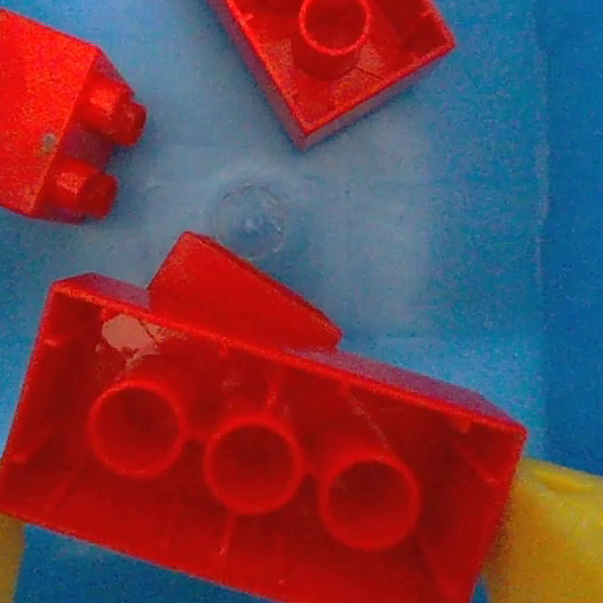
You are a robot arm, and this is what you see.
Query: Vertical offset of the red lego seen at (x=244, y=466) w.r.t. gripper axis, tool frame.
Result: Approximately 1.3cm up.
